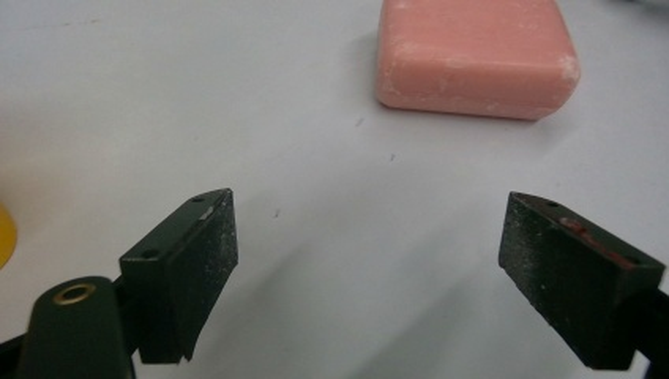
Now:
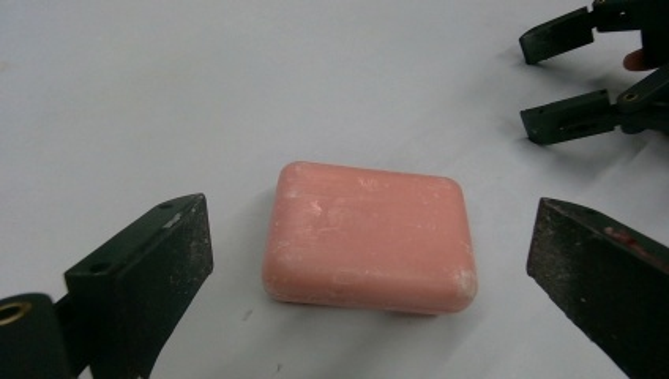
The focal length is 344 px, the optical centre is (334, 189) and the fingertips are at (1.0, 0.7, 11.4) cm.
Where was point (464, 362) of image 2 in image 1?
[561, 157]
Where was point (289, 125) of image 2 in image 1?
out of view
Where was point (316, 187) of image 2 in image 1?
[421, 0]
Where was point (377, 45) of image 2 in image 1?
out of view
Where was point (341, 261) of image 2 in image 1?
[453, 48]
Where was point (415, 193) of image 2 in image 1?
[516, 4]
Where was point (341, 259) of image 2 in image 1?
[453, 47]
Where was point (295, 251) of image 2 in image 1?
[410, 42]
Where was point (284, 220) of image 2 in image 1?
[396, 22]
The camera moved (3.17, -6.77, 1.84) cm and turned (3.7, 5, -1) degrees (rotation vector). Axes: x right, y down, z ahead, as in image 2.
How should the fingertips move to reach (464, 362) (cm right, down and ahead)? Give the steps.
Same point in image 1: (561, 157)
Lens distortion: small
Corrected for the turn = (561, 157) rotated by (-3.7, -5, 1) degrees = (520, 184)
Parallax in y = 184 − 362 = -178 px
Pixels from centre = 184 − 189 = -5 px
Depth = (focal length × move down − pixels from centre × move ahead) / parallax = (344 × (-6.77) − (-5) × 1.84) / (-178) = (-2328.88 − (-9.2)) / (-178) = -2319.68 / (-178) = 13.0 cm
Right of the camera = (x − centre x) × depth / focal length = (464 − 334) × 13.0 / 344 = 4.9 cm
Down from the camera = (y − centre y) × depth / focal length = (362 − 189) × 13.0 / 344 = 6.5 cm
From the fingertips = (right, down, depth) − fingertips = (4.9, 6.5, 13.0) − (1.0, 0.7, 11.4) = (3.9, 5.8, 1.6) cm
Would the fingertips close on that exact spot? no
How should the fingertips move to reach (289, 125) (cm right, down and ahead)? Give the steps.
Same point in image 1: out of view, so can't triangulate
Depth by eye ≈ 18.7 cm
Right of the camera = (x − centre x) × depth / focal length = (289 − 334) × 18.7 / 344 = -2.4 cm
Down from the camera = (y − centre y) × depth / focal length = (125 − 189) × 18.7 / 344 = -3.5 cm
From the fingertips = (right, down, depth) − fingertips = (-2.4, -3.5, 18.7) − (1.0, 0.7, 11.4) = (-3.4, -4.2, 7.3) cm
Would the fingertips close on that exact spot? no
